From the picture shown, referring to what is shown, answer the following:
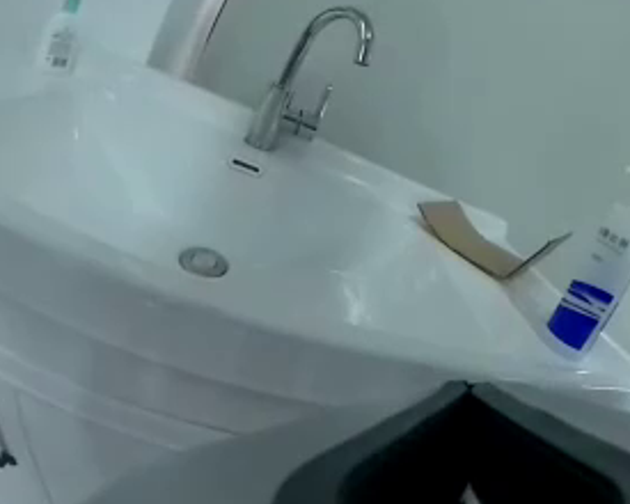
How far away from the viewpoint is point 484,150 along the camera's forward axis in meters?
0.842

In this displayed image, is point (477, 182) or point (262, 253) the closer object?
point (262, 253)

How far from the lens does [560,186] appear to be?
867mm

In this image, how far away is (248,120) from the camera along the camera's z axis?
2.043 ft

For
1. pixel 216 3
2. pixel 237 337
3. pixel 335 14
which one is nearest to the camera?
pixel 237 337

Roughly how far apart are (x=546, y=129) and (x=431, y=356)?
0.921 m

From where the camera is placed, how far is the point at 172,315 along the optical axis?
0.204m

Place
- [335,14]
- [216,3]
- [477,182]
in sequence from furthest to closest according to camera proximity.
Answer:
[477,182], [216,3], [335,14]

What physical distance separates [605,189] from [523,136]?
1.331 feet

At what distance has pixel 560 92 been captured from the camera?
29.29 inches

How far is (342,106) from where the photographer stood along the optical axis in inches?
32.47

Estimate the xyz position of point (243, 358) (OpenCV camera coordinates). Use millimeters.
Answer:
(-43, 61, 215)

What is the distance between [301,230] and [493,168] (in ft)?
2.044

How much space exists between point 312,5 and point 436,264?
0.675 meters

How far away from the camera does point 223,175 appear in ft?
1.813

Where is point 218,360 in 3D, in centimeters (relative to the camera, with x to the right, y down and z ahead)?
(-5.8, 6.3, 21.7)

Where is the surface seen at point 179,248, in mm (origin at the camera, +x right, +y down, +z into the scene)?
(-182, -3, 498)

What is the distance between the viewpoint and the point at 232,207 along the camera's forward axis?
546mm

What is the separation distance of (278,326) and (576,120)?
105.1 centimetres

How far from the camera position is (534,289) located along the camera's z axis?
0.448 m

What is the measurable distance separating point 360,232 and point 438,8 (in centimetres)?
61.2

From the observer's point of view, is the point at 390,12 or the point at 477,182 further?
the point at 477,182

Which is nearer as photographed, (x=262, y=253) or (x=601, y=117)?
(x=262, y=253)
